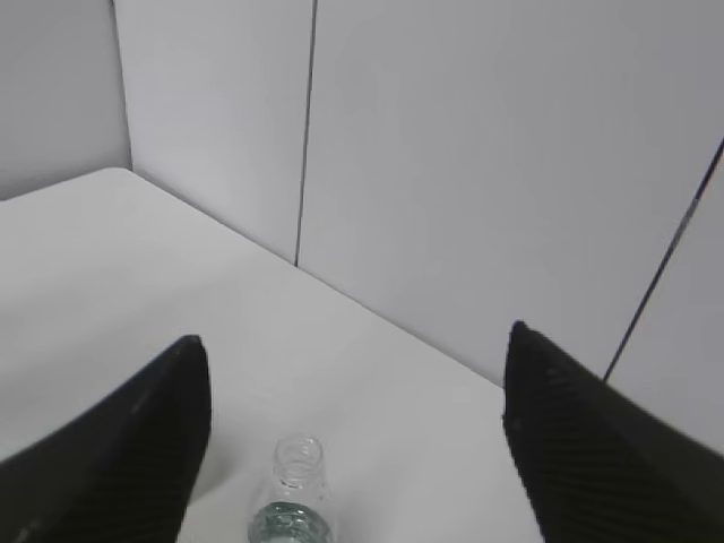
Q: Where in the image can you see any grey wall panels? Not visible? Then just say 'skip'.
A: column 453, row 170
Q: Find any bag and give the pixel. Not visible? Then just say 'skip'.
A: skip
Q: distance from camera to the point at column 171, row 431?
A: Along the camera's viewing axis, the point at column 171, row 431 is 96 millimetres out.
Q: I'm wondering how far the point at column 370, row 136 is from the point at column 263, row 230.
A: A straight line from the point at column 263, row 230 to the point at column 370, row 136 would be 267 millimetres long.
